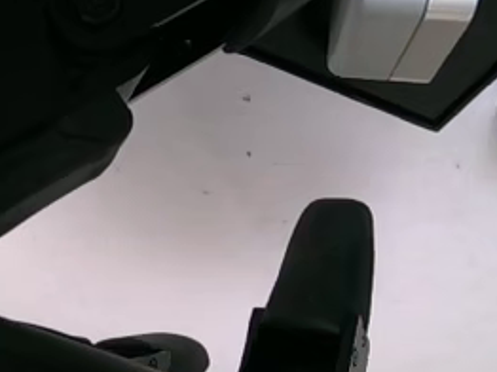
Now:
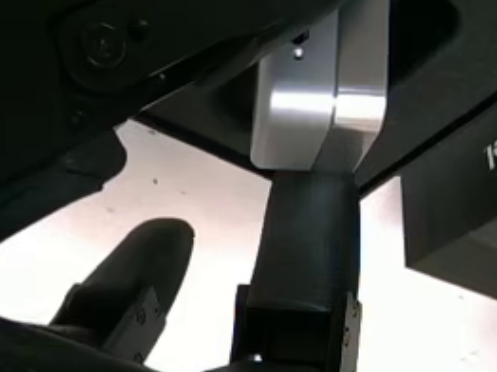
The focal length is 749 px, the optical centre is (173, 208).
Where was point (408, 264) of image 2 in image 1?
out of view
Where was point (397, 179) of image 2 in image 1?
out of view
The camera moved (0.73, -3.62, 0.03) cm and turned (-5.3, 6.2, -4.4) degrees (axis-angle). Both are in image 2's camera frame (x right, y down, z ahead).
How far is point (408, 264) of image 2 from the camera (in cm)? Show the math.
Same point in image 1: out of view, so can't triangulate
Estimated depth ≈ 23.7 cm
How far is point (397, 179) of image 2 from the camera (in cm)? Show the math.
Same point in image 1: out of view, so can't triangulate
Estimated depth ≈ 26.4 cm
